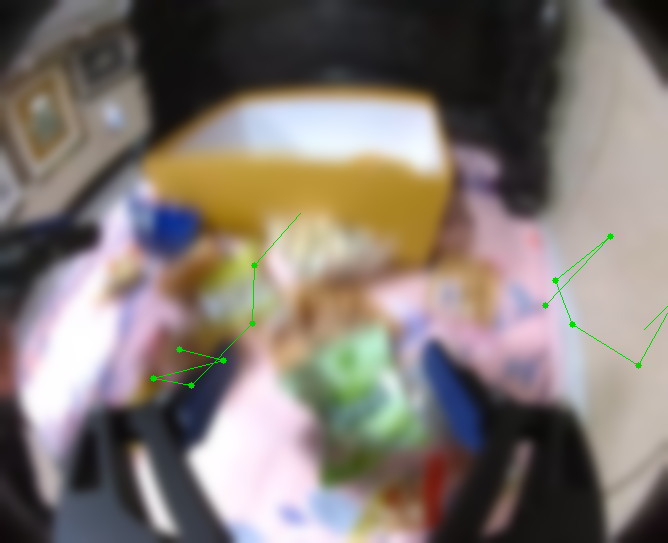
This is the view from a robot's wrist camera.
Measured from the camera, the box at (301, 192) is 8.1 in away.
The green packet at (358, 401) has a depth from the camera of 6.4 in.
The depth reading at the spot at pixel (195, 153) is 12.0 in.
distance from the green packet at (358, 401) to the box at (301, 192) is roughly 6.6 in
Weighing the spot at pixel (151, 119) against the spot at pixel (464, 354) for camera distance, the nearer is the spot at pixel (464, 354).
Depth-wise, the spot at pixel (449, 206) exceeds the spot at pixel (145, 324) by 3.3 in.
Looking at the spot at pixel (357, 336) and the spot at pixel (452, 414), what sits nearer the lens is the spot at pixel (452, 414).
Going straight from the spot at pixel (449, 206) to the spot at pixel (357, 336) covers 9.3 in.
